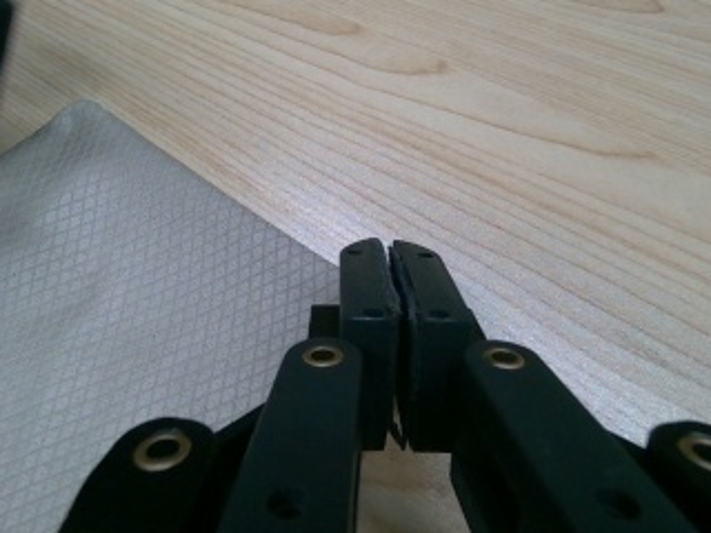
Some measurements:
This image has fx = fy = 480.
### Tell me the distance from the viewpoint to the spot at column 312, row 78. (in cm)
15.3

### Estimate how far from the lens the spot at column 345, row 180 is. (in cm)
13.4

### Of the spot at column 449, row 425 and the spot at column 94, row 280, is the latter farther from the camera?
yes

### What is the depth value of the spot at column 374, row 52? (in cm)
15.7

### Out of the spot at column 185, row 398 and the spot at column 694, row 112, which one is the farther away?
spot at column 694, row 112

